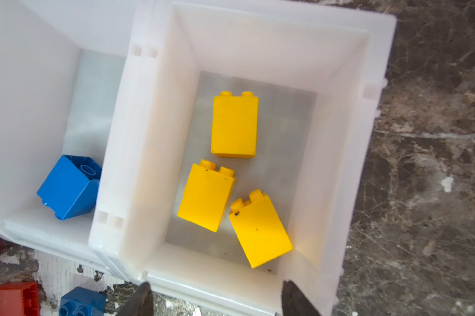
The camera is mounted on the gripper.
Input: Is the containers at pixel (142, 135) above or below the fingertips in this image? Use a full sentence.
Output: In the image, the containers at pixel (142, 135) is above the fingertips.
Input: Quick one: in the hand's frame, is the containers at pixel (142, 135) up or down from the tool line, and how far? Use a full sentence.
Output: The TCP, moving up or down in the gripper's own frame to center on the containers at pixel (142, 135), needs to go 1.9 inches up.
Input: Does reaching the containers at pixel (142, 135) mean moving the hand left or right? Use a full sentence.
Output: Relative to the gripper, the containers at pixel (142, 135) is on the left.
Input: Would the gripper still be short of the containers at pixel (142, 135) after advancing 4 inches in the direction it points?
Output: No.
